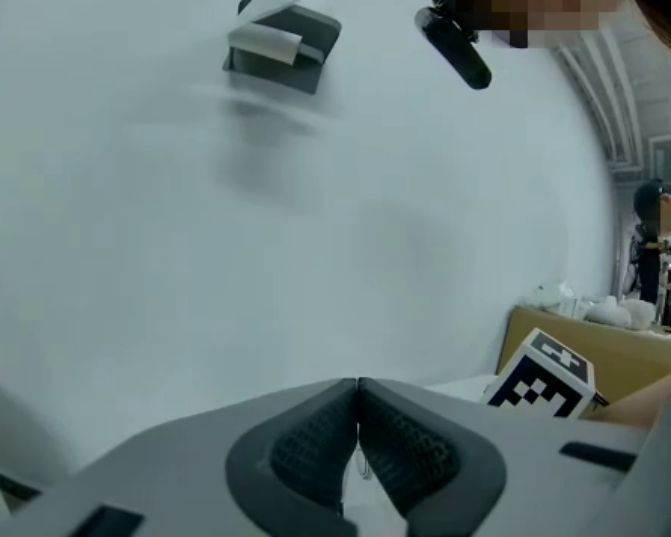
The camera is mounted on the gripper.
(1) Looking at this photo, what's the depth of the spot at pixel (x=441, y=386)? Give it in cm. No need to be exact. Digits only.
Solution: 39
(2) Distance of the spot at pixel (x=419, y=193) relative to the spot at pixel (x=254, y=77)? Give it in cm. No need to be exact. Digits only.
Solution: 41
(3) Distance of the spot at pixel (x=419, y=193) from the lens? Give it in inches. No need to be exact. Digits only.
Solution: 18
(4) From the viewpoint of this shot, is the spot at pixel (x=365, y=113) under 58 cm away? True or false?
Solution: True
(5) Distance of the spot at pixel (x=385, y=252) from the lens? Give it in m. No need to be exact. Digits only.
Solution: 0.45
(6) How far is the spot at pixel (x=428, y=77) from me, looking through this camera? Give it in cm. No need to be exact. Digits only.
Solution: 45
